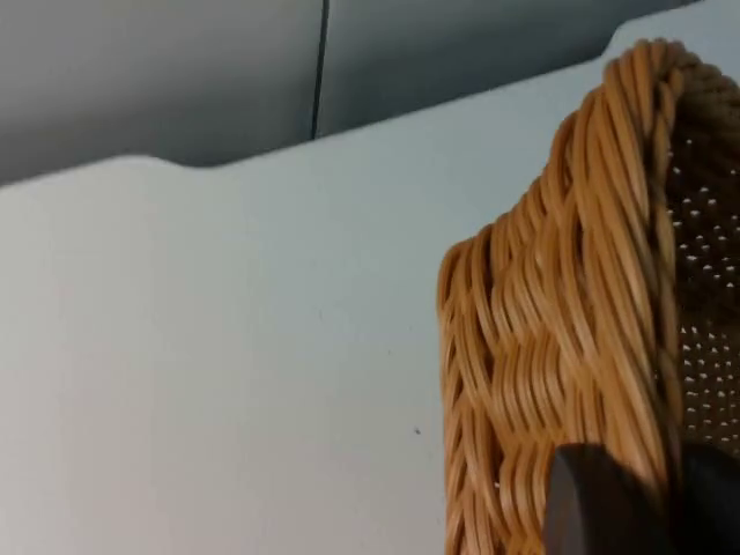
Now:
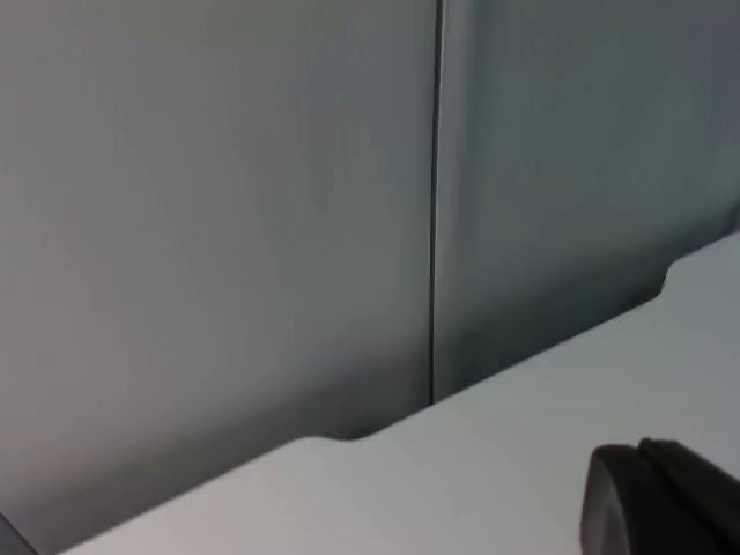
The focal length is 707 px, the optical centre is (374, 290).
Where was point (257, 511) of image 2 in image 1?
[38, 219]
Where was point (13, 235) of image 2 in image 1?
out of view
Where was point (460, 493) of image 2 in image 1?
[305, 233]
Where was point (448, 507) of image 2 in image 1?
[287, 246]
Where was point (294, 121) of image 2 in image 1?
out of view
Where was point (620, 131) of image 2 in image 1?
out of view
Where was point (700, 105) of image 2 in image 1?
out of view
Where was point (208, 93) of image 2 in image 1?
out of view
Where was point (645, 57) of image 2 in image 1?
out of view
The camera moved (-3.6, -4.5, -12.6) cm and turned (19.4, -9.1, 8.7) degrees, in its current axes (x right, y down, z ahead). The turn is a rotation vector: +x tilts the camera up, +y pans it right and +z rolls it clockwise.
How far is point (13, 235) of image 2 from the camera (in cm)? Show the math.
In image 1: out of view, so can't triangulate
Estimated depth ≈ 44.4 cm
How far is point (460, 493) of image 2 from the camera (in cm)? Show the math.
In image 1: (305, 233)
Lens distortion: small
With the camera's turn undone = (305, 233) rotated by (-19.4, 9.1, -8.7) degrees = (429, 479)
Parallax in x = 429 - 460 = -31 px
Pixels from centre = 429 - 374 = 55 px
Depth = (focal length · move right - pixels from centre · move ahead) / parallax = (707 · (-3.6) - 55 · (-12.6)) / (-31) = (-2545.2 - (-693)) / (-31) = -1852.2 / (-31) = 59.7 cm
